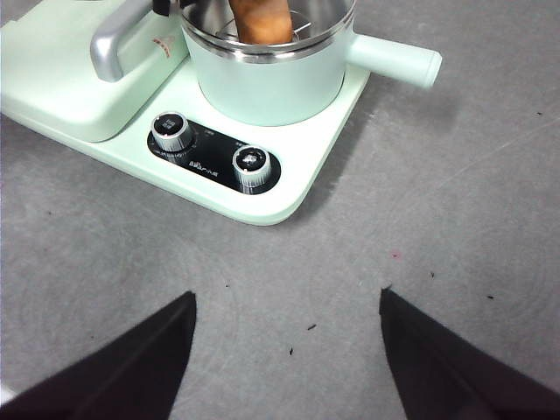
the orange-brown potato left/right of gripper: left
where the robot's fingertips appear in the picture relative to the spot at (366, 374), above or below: above
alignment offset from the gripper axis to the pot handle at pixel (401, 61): right 3.8 in / up 2.6 in
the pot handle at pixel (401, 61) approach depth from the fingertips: 10.2 in
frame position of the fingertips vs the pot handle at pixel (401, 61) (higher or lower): lower
